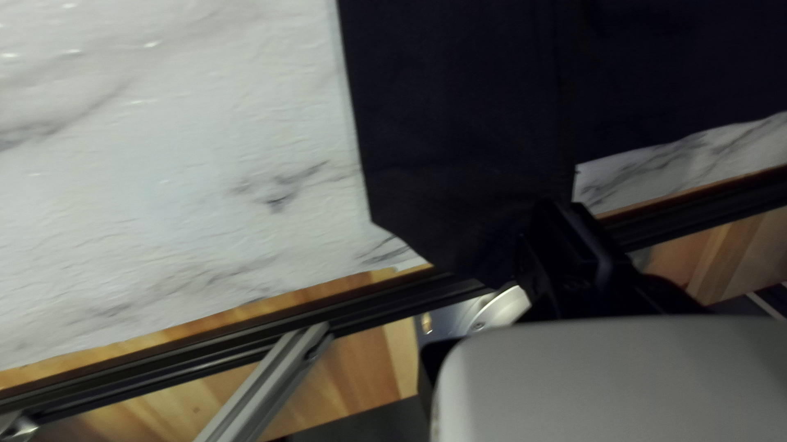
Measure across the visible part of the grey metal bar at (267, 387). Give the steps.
Real span ~ 2.6 cm
Endpoints: (251, 373), (285, 402)
Span in pixels = sqrt((285 - 251)**2 + (402 - 373)**2) = 45 px
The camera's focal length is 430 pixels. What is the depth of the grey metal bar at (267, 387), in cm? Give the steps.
Depth = focal length * real span / span in pixels = 430 * 2.6 / 45 = 24.8 cm
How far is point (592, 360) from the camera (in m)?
0.072
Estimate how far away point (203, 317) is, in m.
0.262
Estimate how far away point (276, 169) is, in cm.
21.3
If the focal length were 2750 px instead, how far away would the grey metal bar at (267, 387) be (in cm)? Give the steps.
Depth = focal length * real span / span in pixels = 2750 * 2.6 / 45 = 158.9 cm
